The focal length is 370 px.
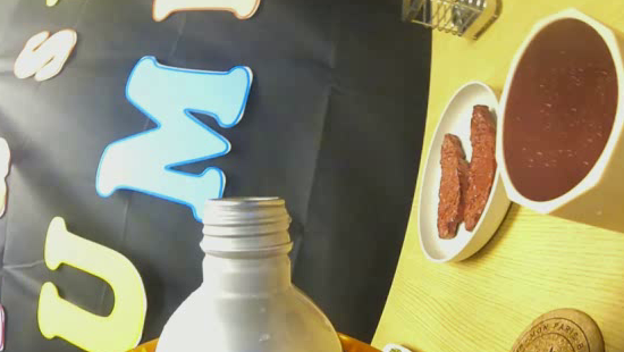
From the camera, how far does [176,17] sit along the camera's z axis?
72.2 cm

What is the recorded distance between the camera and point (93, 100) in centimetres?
69.4

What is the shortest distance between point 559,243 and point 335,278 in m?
0.45

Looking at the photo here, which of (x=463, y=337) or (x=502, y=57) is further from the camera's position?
(x=502, y=57)

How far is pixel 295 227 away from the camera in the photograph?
0.61m

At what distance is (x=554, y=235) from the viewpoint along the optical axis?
0.630 feet

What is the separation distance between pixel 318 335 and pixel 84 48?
93.2 cm

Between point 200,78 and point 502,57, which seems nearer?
point 502,57

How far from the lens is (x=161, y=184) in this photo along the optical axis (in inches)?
25.14

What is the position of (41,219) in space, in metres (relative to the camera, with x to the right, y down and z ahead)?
(-0.584, 0.105, 0.651)

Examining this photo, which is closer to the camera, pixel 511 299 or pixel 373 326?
pixel 511 299

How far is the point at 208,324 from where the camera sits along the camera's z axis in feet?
0.31

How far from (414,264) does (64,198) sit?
2.248 feet

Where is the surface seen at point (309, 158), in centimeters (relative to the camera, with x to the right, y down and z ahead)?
(-0.4, -3.5, 63.5)

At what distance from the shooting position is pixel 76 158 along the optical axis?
669mm

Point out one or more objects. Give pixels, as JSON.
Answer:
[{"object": "cup", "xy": [610, 125]}]

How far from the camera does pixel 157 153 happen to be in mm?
651
